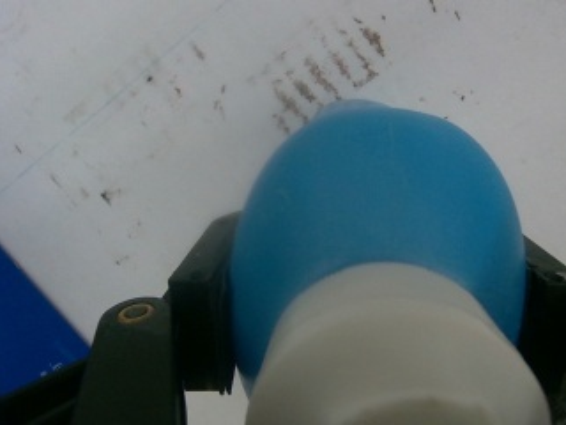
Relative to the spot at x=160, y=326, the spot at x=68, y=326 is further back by 19.8 cm.
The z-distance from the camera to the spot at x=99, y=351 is 6.3 cm.
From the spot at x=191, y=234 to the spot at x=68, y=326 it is 11.0 cm.
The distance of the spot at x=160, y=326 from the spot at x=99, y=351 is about 1.0 cm.
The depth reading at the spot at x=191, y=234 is 24.3 cm.
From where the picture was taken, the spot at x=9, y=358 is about 22.7 cm away.
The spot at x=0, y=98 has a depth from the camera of 23.7 cm.
